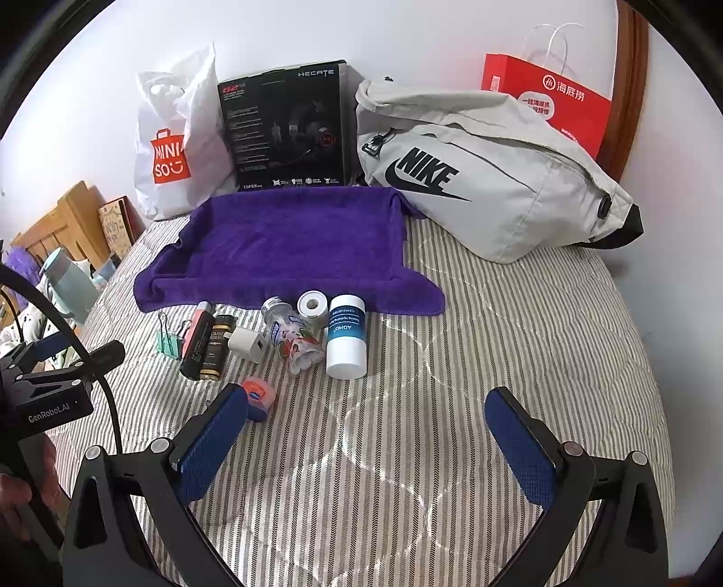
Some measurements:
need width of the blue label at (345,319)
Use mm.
Approx. 33 mm
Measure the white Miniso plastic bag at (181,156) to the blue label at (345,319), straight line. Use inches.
Approx. 15.8 in
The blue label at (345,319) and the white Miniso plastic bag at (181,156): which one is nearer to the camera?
The blue label
